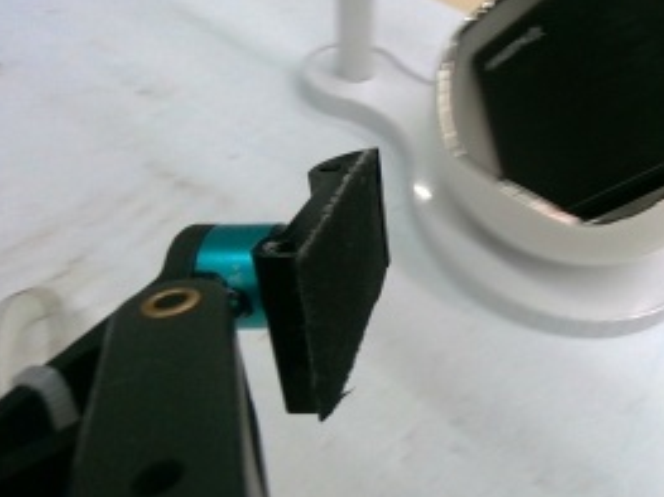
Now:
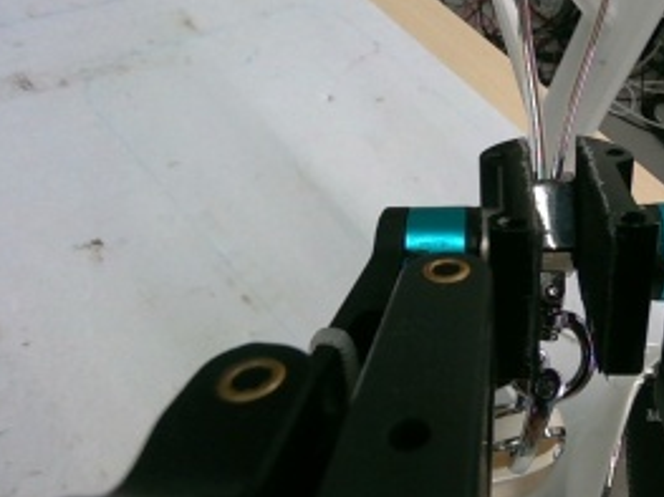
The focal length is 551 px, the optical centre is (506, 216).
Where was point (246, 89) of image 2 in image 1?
out of view
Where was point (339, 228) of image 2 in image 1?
[223, 43]
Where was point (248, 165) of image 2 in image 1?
[129, 8]
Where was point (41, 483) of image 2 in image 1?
out of view
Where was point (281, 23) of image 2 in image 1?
out of view
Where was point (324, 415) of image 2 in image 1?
on the gripper
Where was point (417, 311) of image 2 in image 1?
on the gripper
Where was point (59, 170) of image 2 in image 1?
out of view
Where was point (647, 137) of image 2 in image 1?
hidden
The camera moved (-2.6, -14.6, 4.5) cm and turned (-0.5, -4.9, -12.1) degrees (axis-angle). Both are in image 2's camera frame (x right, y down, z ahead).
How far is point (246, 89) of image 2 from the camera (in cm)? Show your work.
Match in image 1: out of view, so can't triangulate
Depth ≈ 34.2 cm
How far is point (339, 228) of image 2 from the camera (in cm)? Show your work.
Match in image 1: (223, 43)
Lens distortion: small
Corrected for the turn = (223, 43) rotated by (0.5, 4.9, 12.1) degrees = (320, -5)
Parallax in y = -5 − 228 = -233 px
Pixels from centre = -5 − 216 = -221 px
Depth = (focal length × move down − pixels from centre × move ahead) ÷ parallax = (551 × (-14.6) − (-221) × 4.5) ÷ (-233) = (-8044.6 − (-994.5)) ÷ (-233) = -7050.1 ÷ (-233) = 30.3 cm
